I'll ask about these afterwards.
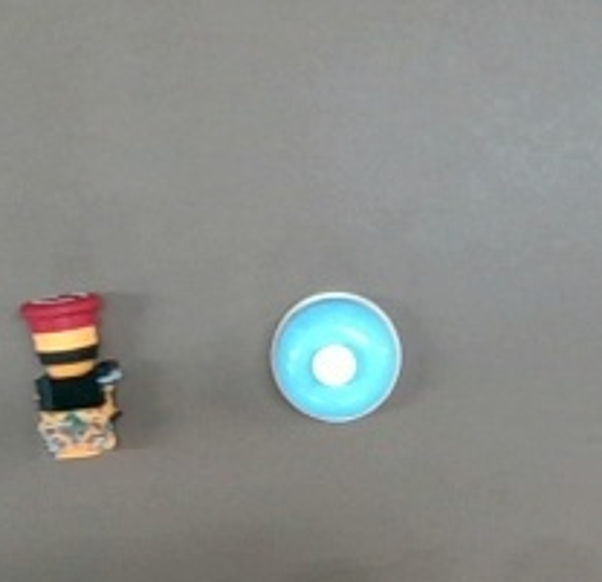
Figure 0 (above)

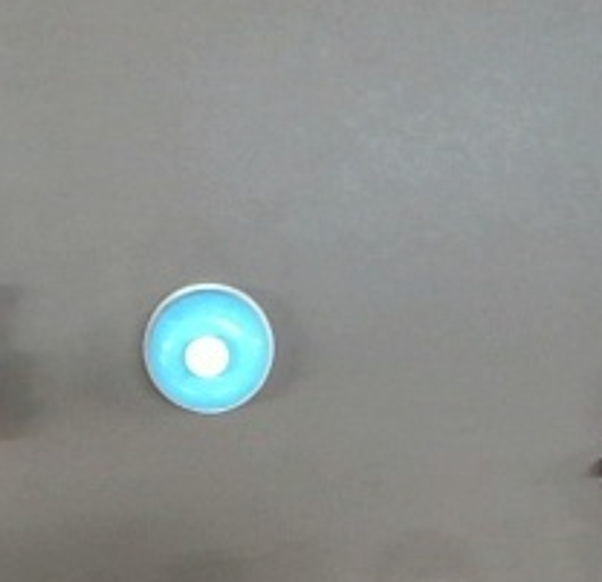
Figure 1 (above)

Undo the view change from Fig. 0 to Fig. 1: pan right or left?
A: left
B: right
A
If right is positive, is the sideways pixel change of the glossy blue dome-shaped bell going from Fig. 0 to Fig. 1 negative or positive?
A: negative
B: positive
A
